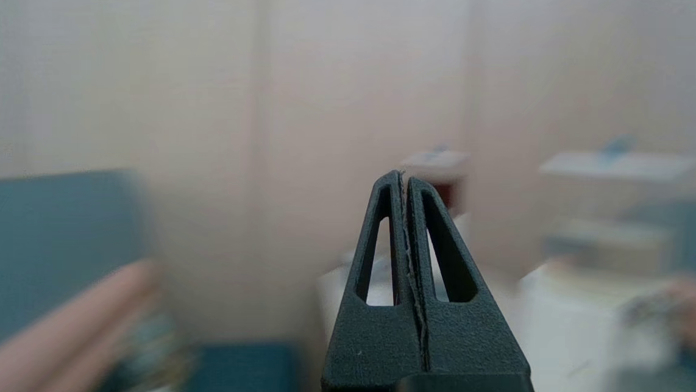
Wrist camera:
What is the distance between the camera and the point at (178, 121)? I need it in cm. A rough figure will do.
145 centimetres

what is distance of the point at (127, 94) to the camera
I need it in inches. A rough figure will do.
56 inches

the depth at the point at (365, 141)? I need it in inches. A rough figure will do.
60 inches

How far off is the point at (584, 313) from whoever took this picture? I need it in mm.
558 millimetres

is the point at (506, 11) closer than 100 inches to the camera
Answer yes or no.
yes

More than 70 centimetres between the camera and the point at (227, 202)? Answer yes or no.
yes

